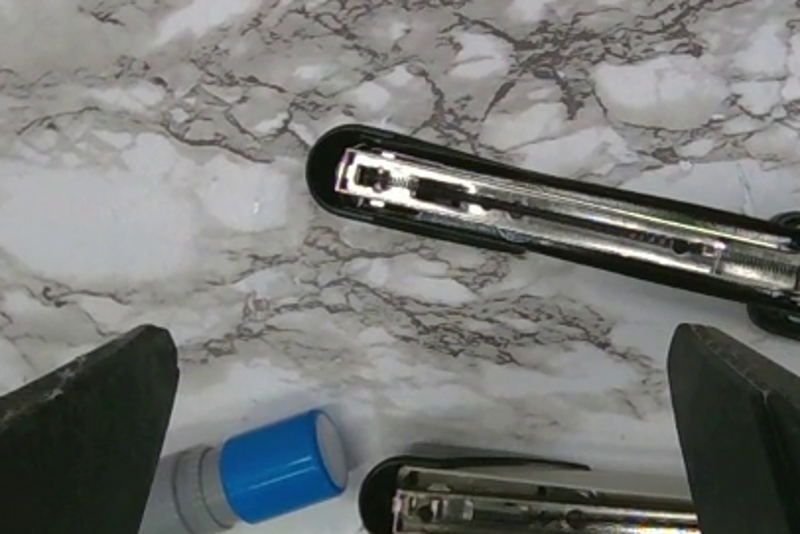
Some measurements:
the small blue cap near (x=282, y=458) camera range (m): 0.249
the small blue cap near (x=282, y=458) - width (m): 0.025
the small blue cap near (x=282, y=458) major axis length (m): 0.036
